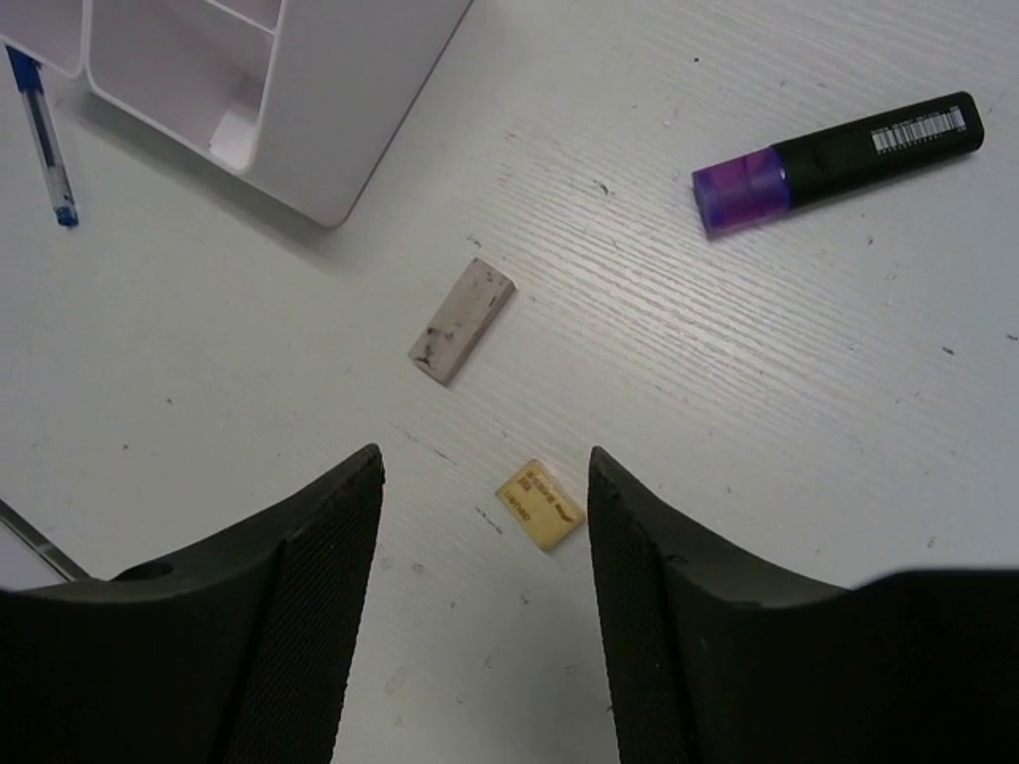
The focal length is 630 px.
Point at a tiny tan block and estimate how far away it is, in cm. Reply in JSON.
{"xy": [532, 497], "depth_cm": 26.0}
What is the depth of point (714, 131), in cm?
26.4
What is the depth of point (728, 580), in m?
0.075
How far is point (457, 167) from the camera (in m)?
0.290
